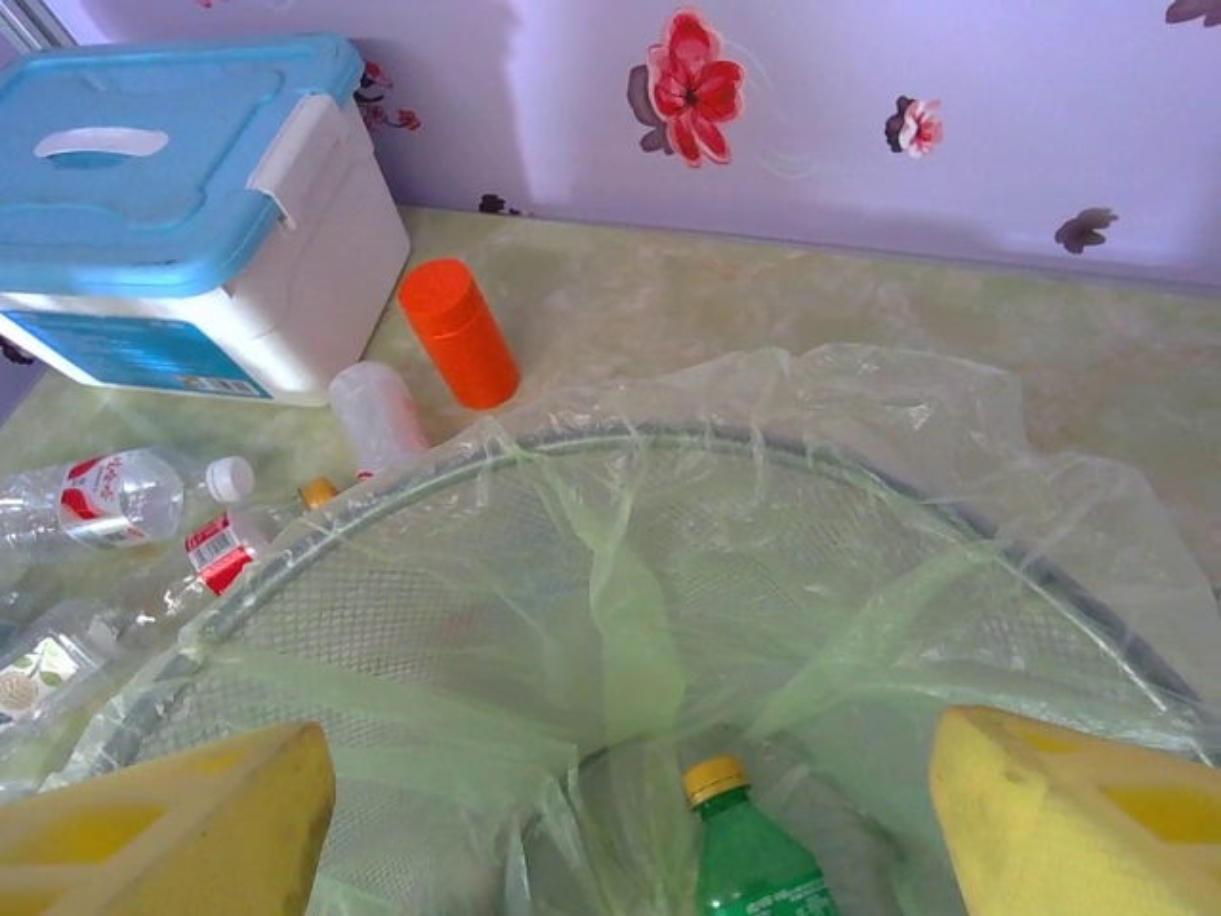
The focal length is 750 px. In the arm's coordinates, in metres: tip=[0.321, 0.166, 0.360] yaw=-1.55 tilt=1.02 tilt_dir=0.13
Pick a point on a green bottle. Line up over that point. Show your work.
Green bottle: at (756, 873)
Spot straight below the gripper: (746, 883)
Gap right in the image ~ 0.005 m
Gap up in the image ~ 0.004 m
Image right, in the arm's axes = (cos(yaw), sin(yaw)) = (cos(-1.55), sin(-1.55)) = (0.021, -1.000)
Image up, in the arm's axes = (-sin(yaw), cos(yaw)) = (1.000, 0.021)
Move = gap right * image right + gap up * image up = 0.005 * (0.021, -1.000) + 0.004 * (1.000, 0.021) = (0.004, -0.005) m
Target = tip + move = (0.321, 0.166) + (0.004, -0.005) = (0.325, 0.161) m
Length of the move = sqrt(0.004**2 + (-0.005)**2) = 0.006 m
Lined up before the move (within 0.02 m)? 0.006 < 0.02, so yes
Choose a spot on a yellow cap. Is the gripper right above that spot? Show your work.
Yellow cap: at (722, 773)
Spot straight below the gripper: (746, 883)
Gap right in the image ~ -0.007 m
Gap up in the image ~ 0.050 m
Image right, in the arm's axes = (cos(yaw), sin(yaw)) = (cos(-1.55), sin(-1.55)) = (0.021, -1.000)
Image up, in the arm's axes = (-sin(yaw), cos(yaw)) = (1.000, 0.021)
Move = gap right * image right + gap up * image up = -0.007 * (0.021, -1.000) + 0.050 * (1.000, 0.021) = (0.050, 0.008) m
Target = tip + move = (0.321, 0.166) + (0.050, 0.008) = (0.371, 0.174) m
Length of the move = sqrt(0.050**2 + 0.008**2) = 0.051 m
Lined up (within 0.02 m)? 0.051 >= 0.02, so no
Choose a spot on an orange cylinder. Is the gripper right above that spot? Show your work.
Orange cylinder: at (447, 310)
Spot straight below the gripper: (746, 883)
Gap right in the image ~ -0.151 m
Gap up in the image ~ 0.318 m
Image right, in the arm's axes = (cos(yaw), sin(yaw)) = (cos(-1.55), sin(-1.55)) = (0.021, -1.000)
Image up, in the arm's axes = (-sin(yaw), cos(yaw)) = (1.000, 0.021)
Move = gap right * image right + gap up * image up = -0.151 * (0.021, -1.000) + 0.318 * (1.000, 0.021) = (0.315, 0.158) m
Target = tip + move = (0.321, 0.166) + (0.315, 0.158) = (0.636, 0.324) m
Length of the move = sqrt(0.315**2 + 0.158**2) = 0.352 m
Lined up (within 0.02 m)? 0.352 >= 0.02, so no
